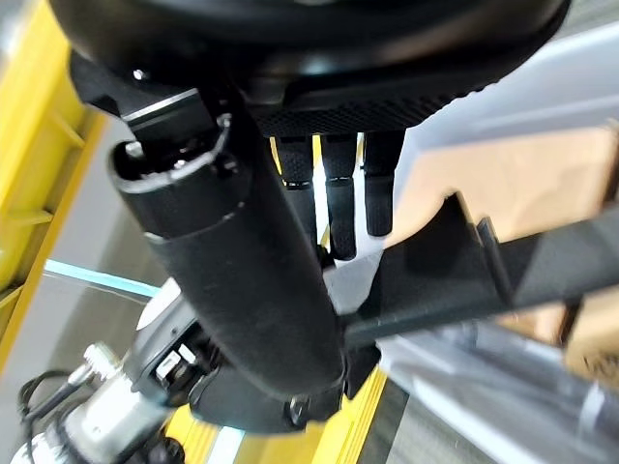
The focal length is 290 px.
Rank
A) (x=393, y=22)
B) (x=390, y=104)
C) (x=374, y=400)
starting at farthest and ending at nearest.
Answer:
(x=374, y=400), (x=390, y=104), (x=393, y=22)

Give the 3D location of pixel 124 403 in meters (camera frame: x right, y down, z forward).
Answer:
(-0.100, 0.089, 0.159)

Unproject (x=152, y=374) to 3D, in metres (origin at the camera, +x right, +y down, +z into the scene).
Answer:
(-0.081, 0.069, 0.151)

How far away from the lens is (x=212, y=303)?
0.06 metres

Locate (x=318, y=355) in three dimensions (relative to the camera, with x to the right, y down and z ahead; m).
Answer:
(0.003, 0.033, 0.083)

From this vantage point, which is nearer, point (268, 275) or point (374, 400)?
point (268, 275)

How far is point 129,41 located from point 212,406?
0.543ft

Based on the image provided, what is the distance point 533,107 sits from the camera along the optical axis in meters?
0.36

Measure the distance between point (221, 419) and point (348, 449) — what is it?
56.9 cm

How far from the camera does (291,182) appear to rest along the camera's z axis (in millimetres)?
130

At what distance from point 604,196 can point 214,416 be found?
0.41 meters

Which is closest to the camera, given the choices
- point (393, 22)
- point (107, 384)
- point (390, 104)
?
point (393, 22)

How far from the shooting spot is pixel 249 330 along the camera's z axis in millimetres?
68

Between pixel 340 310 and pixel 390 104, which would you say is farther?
pixel 340 310

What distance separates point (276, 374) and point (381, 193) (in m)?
0.09

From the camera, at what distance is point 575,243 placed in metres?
0.12

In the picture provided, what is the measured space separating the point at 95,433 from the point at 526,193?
472mm

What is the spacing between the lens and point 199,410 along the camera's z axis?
15.7 centimetres

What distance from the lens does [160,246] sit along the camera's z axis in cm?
5.3

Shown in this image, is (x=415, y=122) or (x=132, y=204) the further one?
(x=415, y=122)

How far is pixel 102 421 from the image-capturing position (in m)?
0.16

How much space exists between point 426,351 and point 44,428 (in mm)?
414

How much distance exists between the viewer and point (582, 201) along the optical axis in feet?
1.02
